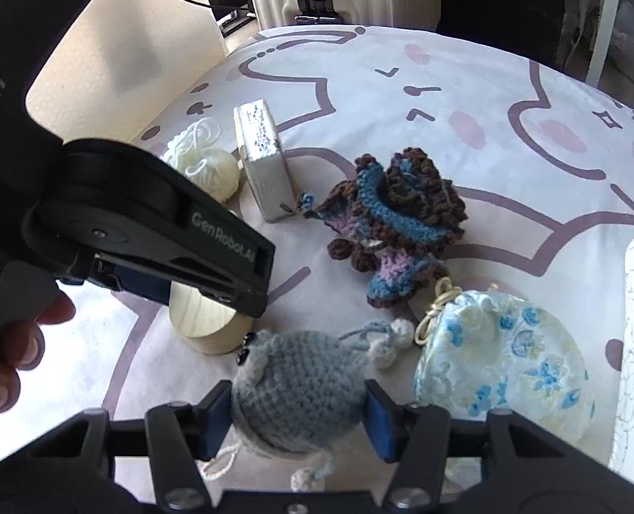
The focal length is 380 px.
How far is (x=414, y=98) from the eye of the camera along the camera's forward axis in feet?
1.074

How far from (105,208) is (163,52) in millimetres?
438

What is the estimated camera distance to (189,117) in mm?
368

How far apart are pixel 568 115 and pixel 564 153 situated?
7.1 centimetres

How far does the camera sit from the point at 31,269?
9.7 centimetres

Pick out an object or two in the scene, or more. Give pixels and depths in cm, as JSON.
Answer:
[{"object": "grey crocheted mouse", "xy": [298, 390], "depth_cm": 11.2}]

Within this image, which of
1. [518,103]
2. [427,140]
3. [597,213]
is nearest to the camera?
[597,213]

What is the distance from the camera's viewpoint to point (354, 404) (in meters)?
0.115

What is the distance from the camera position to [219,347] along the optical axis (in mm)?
198

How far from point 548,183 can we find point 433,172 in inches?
5.16

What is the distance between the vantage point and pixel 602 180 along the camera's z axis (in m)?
0.250

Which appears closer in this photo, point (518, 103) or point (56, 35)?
point (56, 35)

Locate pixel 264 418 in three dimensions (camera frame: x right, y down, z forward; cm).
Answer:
(-1.6, 5.0, 11.0)

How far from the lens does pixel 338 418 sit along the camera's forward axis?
112mm

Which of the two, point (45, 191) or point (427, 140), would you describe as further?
point (427, 140)

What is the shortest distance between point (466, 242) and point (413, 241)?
0.217 feet

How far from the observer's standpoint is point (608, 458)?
0.448 ft

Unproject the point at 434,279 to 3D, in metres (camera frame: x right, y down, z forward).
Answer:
(0.061, 0.011, 0.193)
